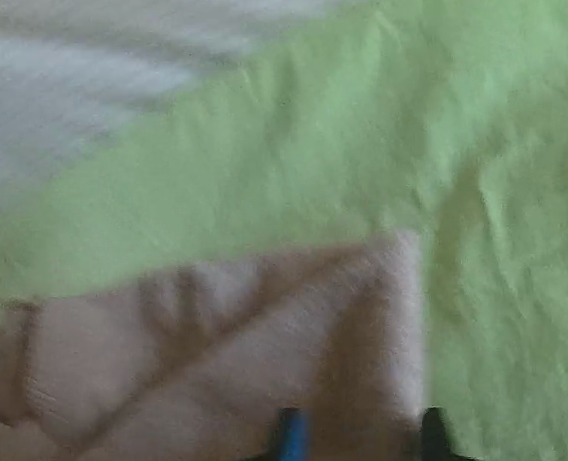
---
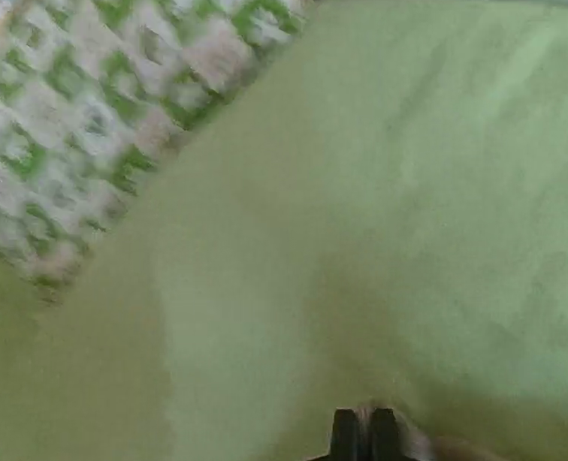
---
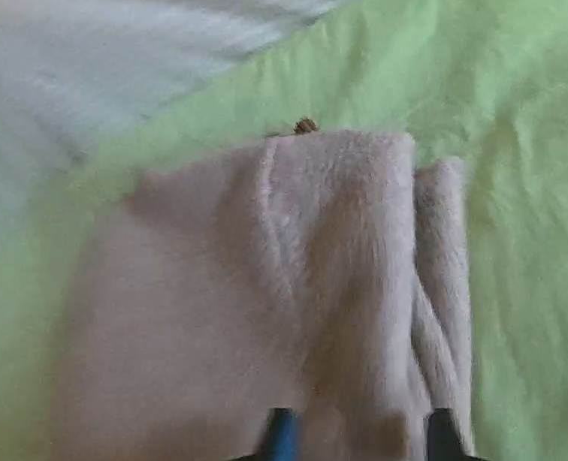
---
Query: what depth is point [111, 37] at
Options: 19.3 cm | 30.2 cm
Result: 30.2 cm
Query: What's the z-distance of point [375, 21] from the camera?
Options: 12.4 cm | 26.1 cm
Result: 26.1 cm
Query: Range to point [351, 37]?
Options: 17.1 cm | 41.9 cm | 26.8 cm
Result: 26.8 cm
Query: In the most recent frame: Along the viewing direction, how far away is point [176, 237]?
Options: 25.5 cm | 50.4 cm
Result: 25.5 cm
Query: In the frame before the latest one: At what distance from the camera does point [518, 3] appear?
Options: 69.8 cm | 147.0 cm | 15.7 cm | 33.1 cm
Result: 15.7 cm
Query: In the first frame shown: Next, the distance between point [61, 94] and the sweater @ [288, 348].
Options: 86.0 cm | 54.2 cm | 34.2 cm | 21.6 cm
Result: 21.6 cm
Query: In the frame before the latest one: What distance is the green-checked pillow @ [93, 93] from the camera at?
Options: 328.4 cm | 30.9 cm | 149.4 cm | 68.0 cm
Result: 30.9 cm
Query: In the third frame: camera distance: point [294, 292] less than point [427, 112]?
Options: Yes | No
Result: Yes
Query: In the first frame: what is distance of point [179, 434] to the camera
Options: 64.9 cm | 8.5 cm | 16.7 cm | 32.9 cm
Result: 16.7 cm
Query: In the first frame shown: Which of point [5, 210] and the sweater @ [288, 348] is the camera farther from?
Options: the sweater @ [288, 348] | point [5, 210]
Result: point [5, 210]
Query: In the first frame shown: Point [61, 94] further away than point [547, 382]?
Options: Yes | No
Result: Yes
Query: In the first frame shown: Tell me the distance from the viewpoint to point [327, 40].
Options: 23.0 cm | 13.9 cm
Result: 23.0 cm
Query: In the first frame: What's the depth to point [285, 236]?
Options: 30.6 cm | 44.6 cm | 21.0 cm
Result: 21.0 cm
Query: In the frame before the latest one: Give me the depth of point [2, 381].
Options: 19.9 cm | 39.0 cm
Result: 39.0 cm
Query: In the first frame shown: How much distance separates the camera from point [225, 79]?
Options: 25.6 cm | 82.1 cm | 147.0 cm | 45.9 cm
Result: 25.6 cm
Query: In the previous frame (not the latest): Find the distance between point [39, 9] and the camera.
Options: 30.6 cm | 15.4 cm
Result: 30.6 cm
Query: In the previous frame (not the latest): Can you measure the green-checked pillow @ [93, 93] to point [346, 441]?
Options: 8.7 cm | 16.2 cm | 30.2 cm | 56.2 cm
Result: 30.2 cm
